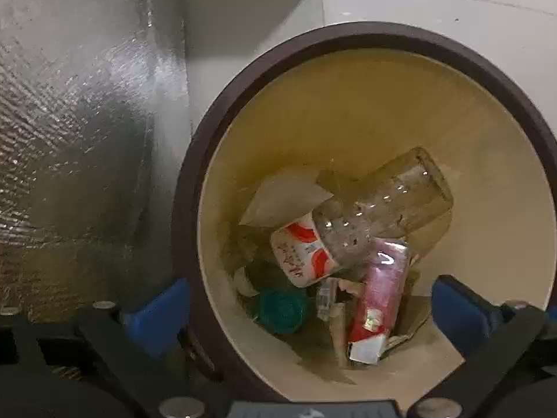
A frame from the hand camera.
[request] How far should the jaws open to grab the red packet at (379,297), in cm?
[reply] 3.2 centimeters
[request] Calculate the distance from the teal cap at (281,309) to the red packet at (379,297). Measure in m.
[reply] 0.106 meters
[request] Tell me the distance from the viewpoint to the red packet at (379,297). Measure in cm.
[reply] 32.3 centimeters
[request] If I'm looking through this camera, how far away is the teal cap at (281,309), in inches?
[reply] 15.2 inches
